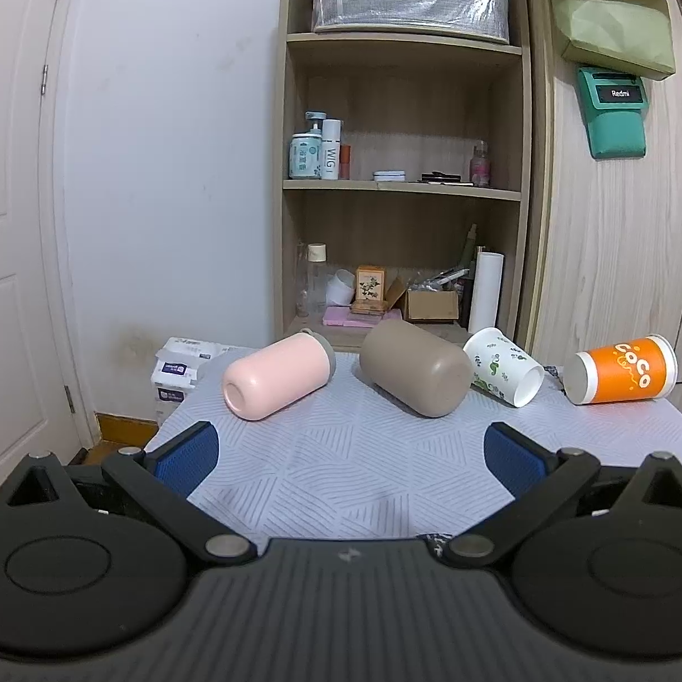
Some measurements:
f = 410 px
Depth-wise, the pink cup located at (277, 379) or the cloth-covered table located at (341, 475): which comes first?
cloth-covered table
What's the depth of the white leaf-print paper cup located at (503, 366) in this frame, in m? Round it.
0.40
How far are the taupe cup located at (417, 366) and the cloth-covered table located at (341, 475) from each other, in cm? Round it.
12
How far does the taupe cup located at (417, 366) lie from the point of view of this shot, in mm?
374
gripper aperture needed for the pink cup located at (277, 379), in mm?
60
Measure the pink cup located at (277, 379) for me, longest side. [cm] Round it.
12
